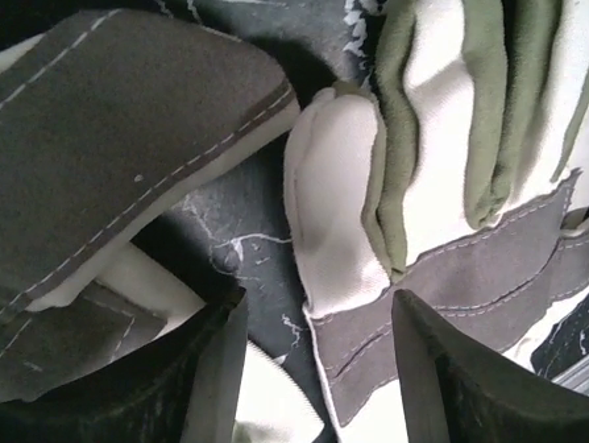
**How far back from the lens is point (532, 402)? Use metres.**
About 0.07 m.

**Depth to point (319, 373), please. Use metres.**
I'd say 0.18 m.

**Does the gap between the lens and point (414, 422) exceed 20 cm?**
nope

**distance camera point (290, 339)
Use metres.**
It's about 0.18 m away.

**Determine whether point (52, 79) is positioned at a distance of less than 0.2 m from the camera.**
yep

